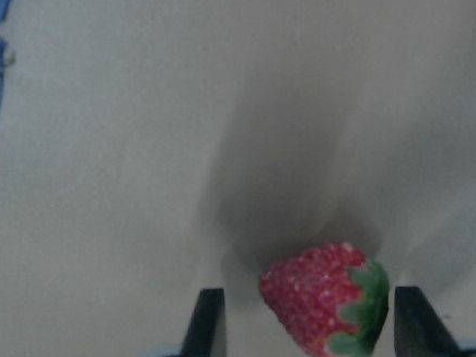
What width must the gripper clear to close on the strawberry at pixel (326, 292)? Looks like 3.1 centimeters.
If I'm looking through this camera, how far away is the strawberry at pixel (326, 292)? 13.1 centimeters.
